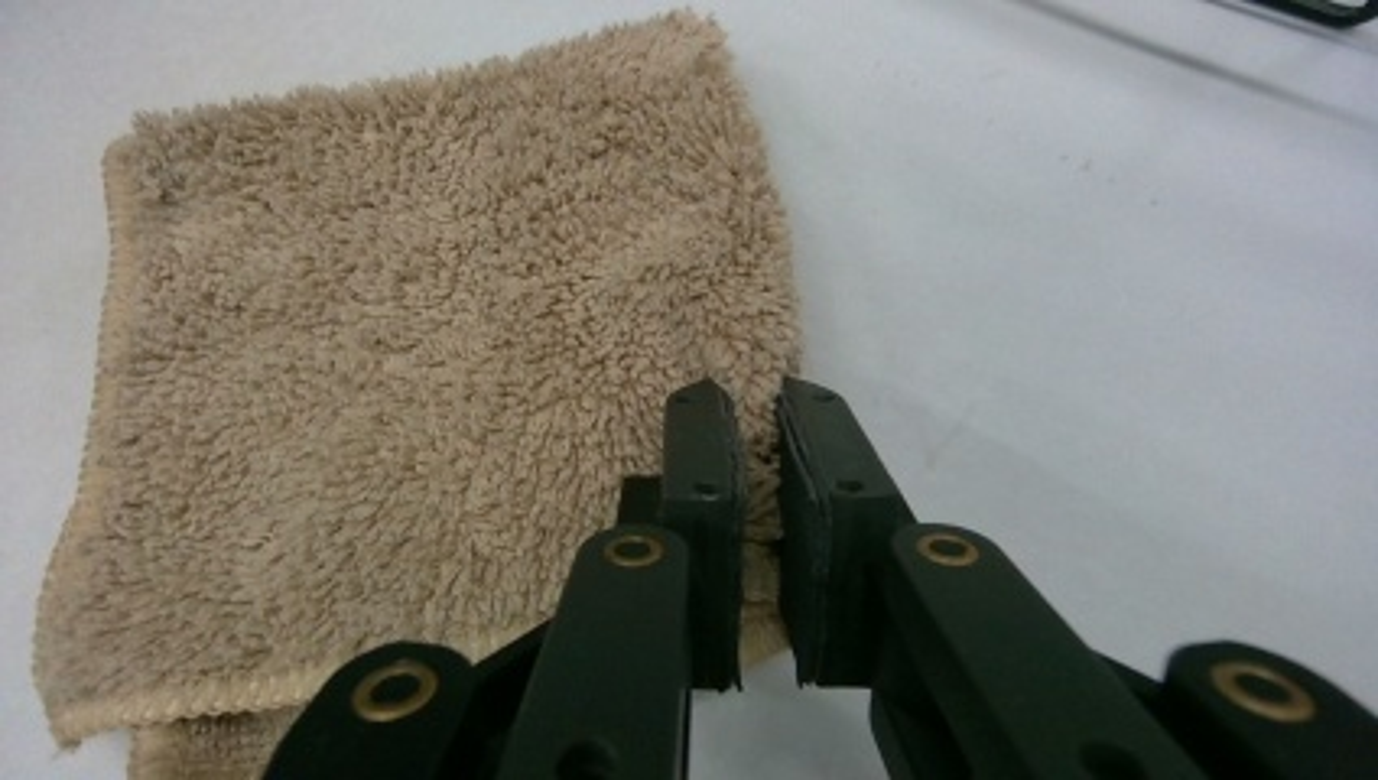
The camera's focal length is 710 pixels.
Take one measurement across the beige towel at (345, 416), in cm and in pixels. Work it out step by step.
Physical size ≈ 11.2 cm
Endpoints: (82, 467), (794, 330)
Apparent size = √((794 - 82)² + (467 - 330)²) = 725 px
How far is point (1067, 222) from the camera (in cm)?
14.5
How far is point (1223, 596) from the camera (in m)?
0.114
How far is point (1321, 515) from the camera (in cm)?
11.8
